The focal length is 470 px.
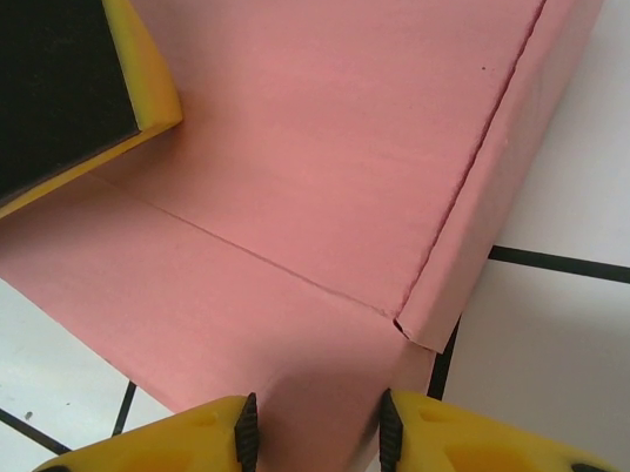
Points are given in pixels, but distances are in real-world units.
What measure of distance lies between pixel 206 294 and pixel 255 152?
0.120ft

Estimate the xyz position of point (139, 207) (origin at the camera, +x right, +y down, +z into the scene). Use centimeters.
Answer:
(-4.7, -0.8, 12.4)

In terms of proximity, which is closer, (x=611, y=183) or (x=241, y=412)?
(x=241, y=412)

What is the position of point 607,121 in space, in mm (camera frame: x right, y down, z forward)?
(77, -30, 123)

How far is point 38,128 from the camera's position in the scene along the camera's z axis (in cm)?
8.1

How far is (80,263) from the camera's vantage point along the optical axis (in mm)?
125

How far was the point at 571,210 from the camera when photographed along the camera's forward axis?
0.121 m

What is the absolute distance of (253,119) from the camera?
11.8 cm

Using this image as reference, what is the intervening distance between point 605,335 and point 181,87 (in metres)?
0.126

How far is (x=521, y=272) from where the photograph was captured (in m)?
0.121

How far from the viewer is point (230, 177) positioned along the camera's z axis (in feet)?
0.377

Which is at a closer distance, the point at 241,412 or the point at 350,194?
the point at 241,412

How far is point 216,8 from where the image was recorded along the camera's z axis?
0.442ft

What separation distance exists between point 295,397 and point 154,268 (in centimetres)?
4.9

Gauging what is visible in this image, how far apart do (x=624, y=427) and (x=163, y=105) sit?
12.7 centimetres

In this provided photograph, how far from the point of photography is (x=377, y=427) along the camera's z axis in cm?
9.3

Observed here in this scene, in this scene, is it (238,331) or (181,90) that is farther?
(181,90)
